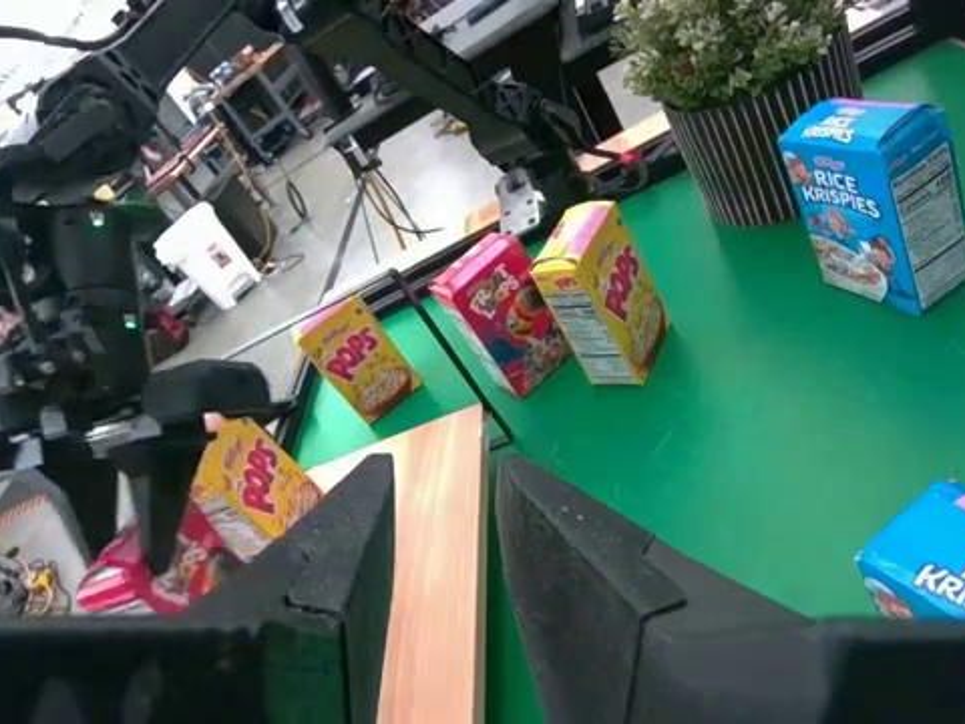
sensor-to-blue cereal box at pixel (x=867, y=149) distance ... 34.8 cm.
approx. length of the blue cereal box at pixel (x=867, y=149) ... 12.9 cm.
length estimate for the yellow carton at pixel (x=590, y=272) ... 13.7 cm.
